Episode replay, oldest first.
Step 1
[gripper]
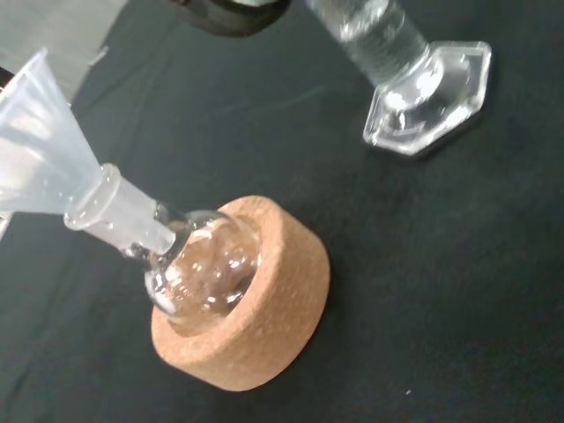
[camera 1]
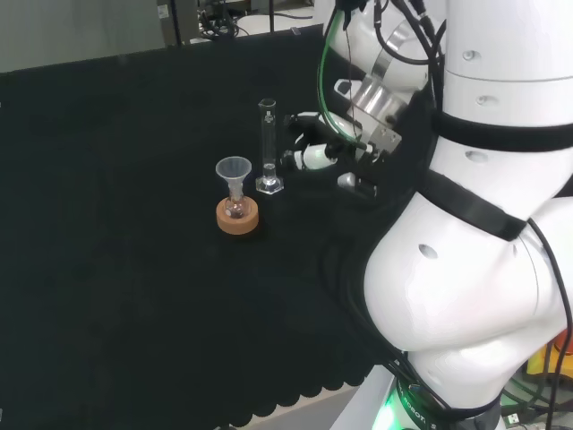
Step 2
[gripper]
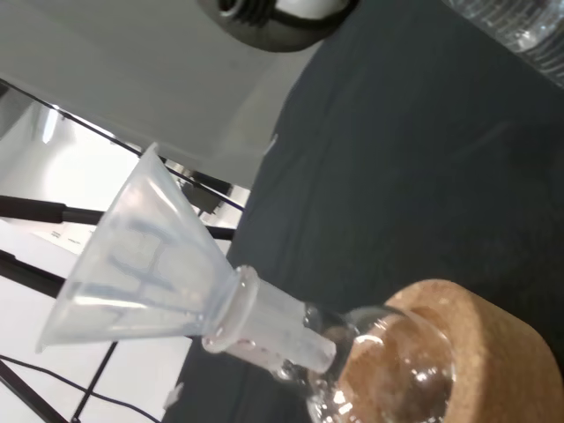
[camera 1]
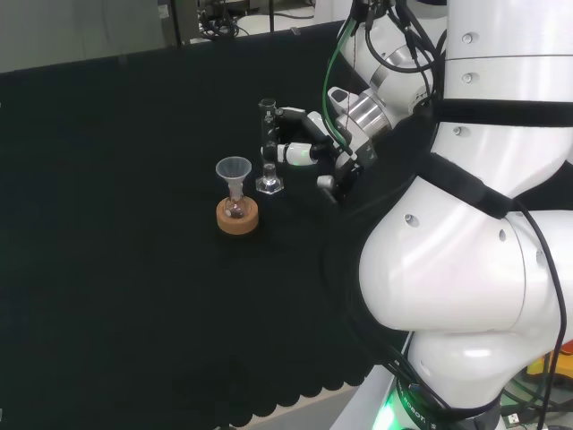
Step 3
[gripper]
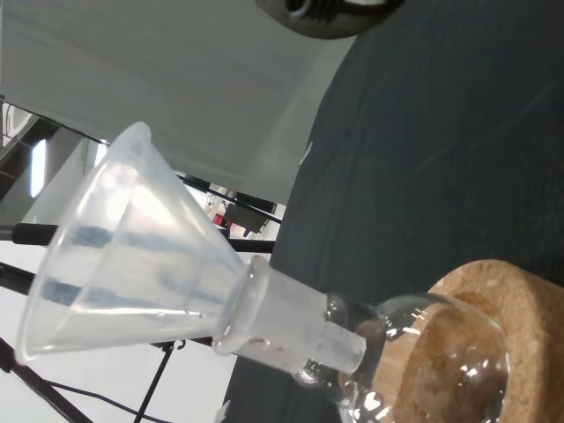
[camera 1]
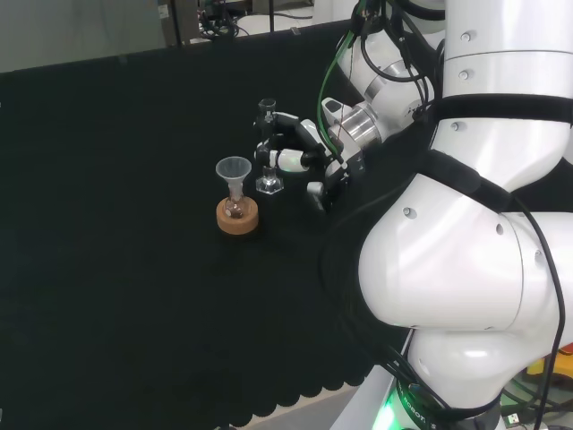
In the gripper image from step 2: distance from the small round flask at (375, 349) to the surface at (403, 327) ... 1.1cm
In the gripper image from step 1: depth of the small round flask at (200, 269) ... 20.9cm
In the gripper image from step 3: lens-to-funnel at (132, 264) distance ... 11.7cm
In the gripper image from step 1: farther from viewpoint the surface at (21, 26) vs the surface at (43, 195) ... The surface at (21, 26)
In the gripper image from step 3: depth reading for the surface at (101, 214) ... 11.2cm
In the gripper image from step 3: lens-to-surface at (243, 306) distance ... 12.9cm
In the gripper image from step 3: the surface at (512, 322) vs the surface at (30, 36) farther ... The surface at (30, 36)
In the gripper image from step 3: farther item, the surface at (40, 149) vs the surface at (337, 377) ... The surface at (40, 149)
